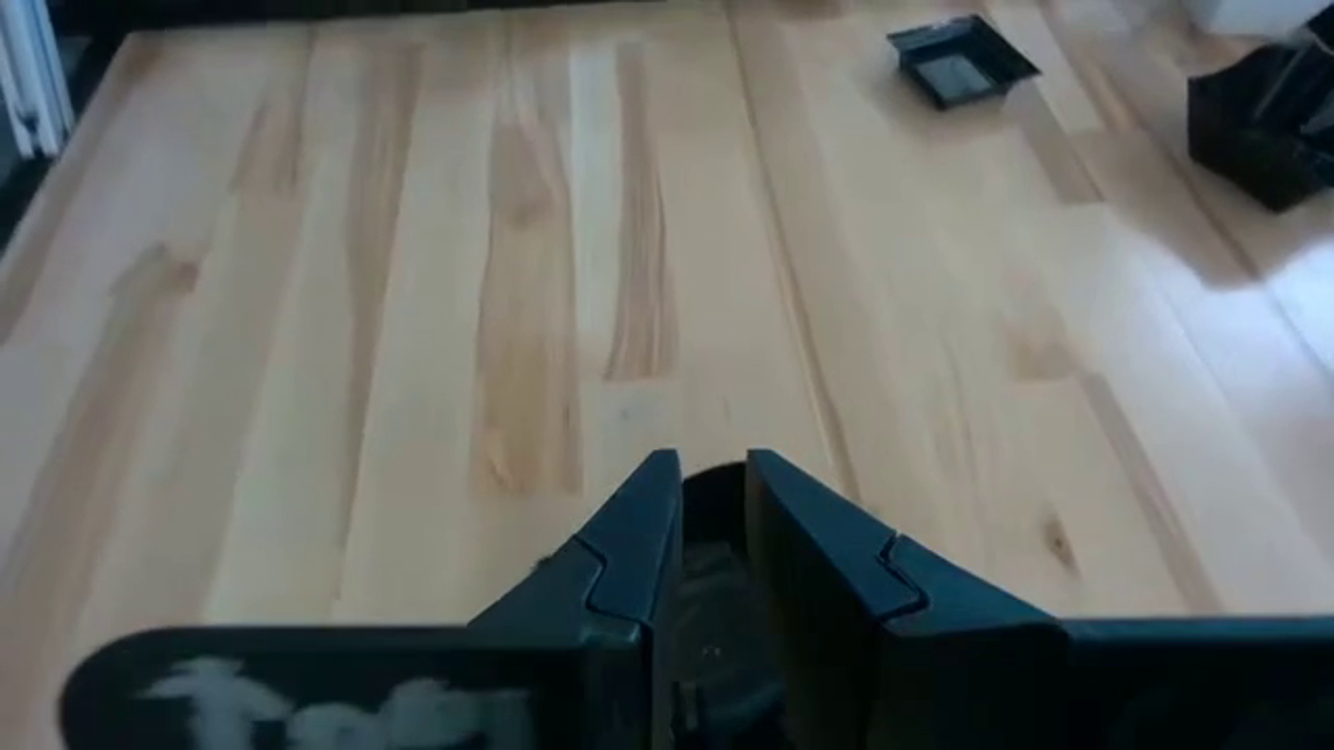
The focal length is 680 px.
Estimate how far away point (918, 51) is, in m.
0.380
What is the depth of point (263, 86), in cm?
39.1
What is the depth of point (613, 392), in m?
0.280
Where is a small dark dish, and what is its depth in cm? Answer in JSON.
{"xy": [961, 61], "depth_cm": 37.9}
